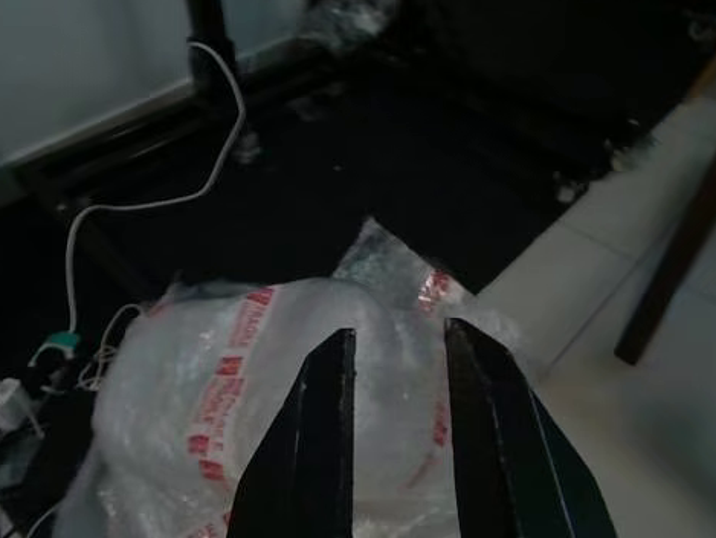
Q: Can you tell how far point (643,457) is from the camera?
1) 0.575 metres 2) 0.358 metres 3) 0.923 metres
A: 3)
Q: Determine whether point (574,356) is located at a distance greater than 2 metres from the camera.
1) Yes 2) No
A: 2)
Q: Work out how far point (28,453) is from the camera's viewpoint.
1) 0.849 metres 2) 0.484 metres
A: 1)
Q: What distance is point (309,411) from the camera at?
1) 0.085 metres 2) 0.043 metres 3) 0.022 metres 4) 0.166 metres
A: 1)
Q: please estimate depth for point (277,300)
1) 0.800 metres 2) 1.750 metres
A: 1)
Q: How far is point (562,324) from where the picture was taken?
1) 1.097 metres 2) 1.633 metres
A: 1)
